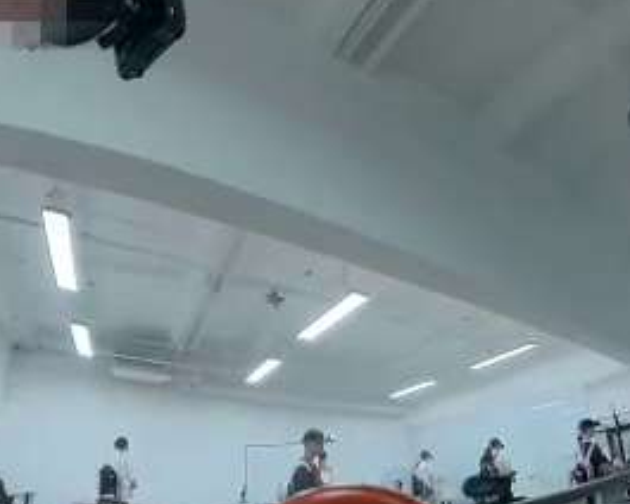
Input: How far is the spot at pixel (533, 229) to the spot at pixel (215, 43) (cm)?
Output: The distance is about 242.3 centimetres.
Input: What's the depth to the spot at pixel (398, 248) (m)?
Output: Approximately 1.575 metres.
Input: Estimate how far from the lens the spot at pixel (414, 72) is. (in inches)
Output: Looks like 93.3 inches.
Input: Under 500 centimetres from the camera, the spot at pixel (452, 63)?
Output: Yep.
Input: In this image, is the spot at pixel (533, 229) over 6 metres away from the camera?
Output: Nope.
